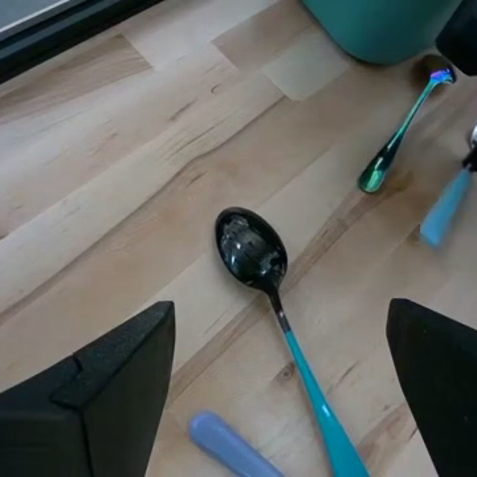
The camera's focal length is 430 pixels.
* **the teal handle at (317,396) left-right relation to gripper:** Right
* **depth at the teal handle at (317,396):** 26.1 centimetres
* **up/down move to align with the teal handle at (317,396) (tool frame):** 12.2 centimetres down
